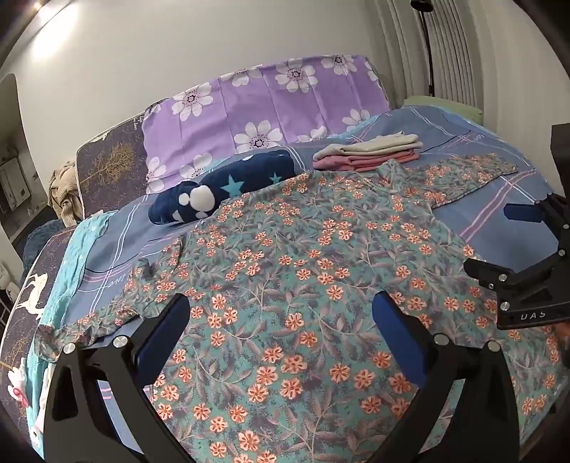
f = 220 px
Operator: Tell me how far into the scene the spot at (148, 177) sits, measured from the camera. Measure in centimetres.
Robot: Depth: 96.3 centimetres.
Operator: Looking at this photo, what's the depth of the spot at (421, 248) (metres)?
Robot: Around 0.249 metres.
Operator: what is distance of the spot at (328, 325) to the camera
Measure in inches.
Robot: It's about 8.1 inches away.
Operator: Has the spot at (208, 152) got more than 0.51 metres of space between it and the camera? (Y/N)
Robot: Y
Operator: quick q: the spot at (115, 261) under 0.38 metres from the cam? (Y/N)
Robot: N
